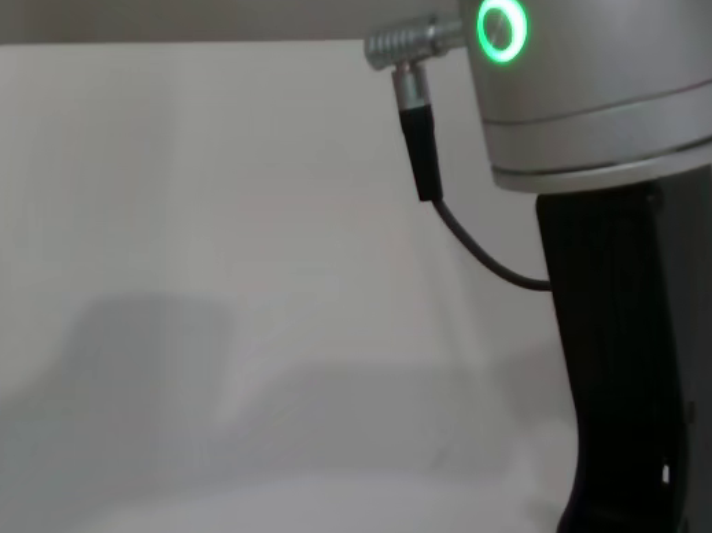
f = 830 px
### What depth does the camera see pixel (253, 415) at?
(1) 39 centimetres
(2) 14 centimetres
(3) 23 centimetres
(1) 39 centimetres

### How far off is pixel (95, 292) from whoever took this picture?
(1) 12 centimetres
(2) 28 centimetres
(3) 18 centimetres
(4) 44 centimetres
(4) 44 centimetres

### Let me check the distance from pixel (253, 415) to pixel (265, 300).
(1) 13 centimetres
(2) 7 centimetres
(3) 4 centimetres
(2) 7 centimetres

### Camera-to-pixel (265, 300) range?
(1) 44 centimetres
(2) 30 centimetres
(1) 44 centimetres

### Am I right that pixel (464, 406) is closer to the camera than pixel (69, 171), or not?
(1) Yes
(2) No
(1) Yes

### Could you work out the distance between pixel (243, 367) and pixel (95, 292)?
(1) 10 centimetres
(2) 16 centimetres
(1) 10 centimetres

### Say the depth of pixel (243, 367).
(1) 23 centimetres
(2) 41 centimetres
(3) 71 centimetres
(2) 41 centimetres

